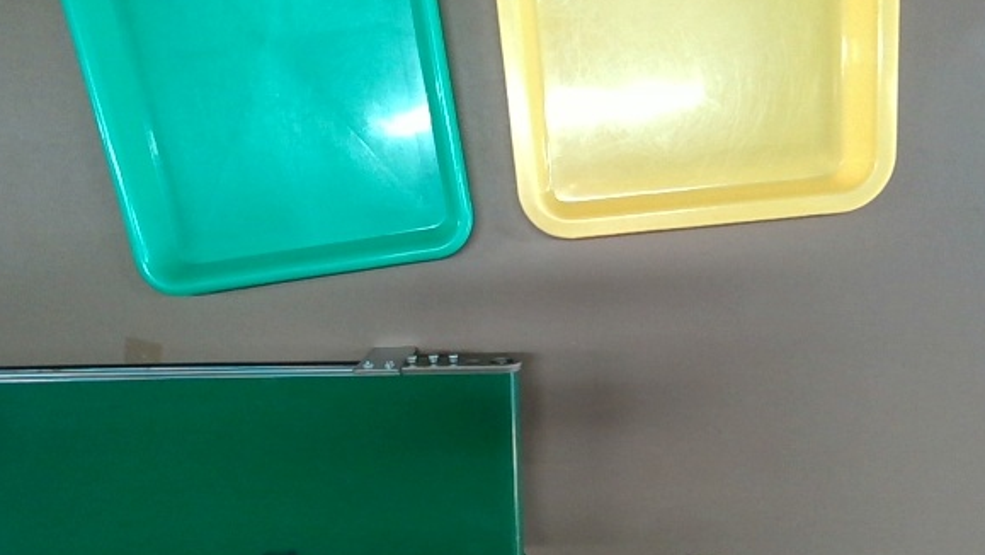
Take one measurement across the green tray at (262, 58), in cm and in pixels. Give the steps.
Real size ≈ 25.0 cm
Edges: (95, 113), (444, 57)
Size in pixels = sqrt((444 - 95)^2 + (113 - 57)^2) = 353 px
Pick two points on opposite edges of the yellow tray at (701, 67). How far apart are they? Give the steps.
Real size ≈ 26.6 cm
Edges: (507, 79), (895, 79)
Size in pixels = 895 - 507 = 388 px
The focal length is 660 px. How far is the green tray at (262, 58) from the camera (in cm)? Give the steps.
Depth = focal length * real size / size in pixels = 660 * 25.0 / 353 = 46.7 cm
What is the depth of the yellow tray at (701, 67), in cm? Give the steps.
Depth = focal length * real size / size in pixels = 660 * 26.6 / 388 = 45.2 cm
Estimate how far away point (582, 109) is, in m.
0.476
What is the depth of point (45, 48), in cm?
47.4
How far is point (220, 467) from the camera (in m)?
0.470
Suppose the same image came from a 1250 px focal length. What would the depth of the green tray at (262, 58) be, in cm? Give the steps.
Depth = focal length * real size / size in pixels = 1250 * 25.0 / 353 = 88.5 cm
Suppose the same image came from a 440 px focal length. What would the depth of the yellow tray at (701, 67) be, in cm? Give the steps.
Depth = focal length * real size / size in pixels = 440 * 26.6 / 388 = 30.2 cm
